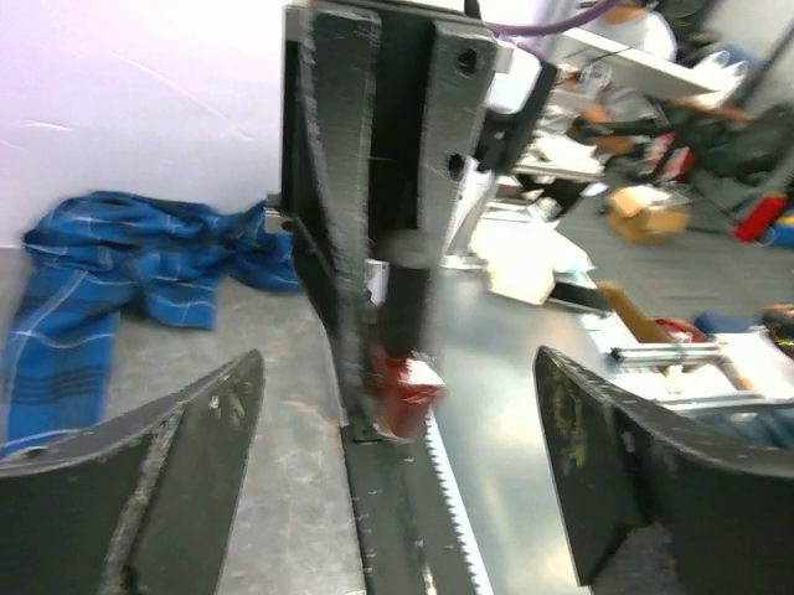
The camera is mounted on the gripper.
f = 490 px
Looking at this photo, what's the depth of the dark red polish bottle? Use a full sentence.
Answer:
The camera sees the dark red polish bottle at a depth of 141 millimeters.
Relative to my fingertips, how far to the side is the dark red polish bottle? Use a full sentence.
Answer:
The sideways correction needed to align the end effector with the dark red polish bottle is 2 millimeters right.
